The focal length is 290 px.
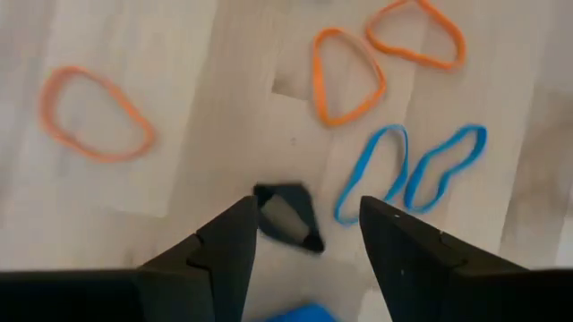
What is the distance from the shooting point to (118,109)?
0.596 feet

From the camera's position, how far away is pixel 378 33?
0.200 meters

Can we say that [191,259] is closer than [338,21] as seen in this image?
Yes

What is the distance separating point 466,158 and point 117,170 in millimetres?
237

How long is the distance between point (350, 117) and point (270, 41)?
0.240 feet

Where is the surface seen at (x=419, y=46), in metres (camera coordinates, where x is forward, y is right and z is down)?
(0.203, 0.094, -0.080)

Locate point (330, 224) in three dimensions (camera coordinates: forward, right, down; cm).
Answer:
(19.8, 3.1, 4.4)

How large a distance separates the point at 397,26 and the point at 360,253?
160 mm

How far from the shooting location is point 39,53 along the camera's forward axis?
0.577 ft

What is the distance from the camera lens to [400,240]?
0.254 feet

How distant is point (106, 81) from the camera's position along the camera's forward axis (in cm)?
18.0

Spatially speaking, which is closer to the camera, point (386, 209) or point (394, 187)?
point (386, 209)

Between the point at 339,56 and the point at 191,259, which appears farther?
the point at 339,56

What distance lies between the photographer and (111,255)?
0.183m

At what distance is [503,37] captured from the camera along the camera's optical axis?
0.690 feet

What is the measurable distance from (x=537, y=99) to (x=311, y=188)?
183mm

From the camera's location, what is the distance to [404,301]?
0.251ft

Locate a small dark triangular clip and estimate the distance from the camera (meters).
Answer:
[286,217], 0.192 meters
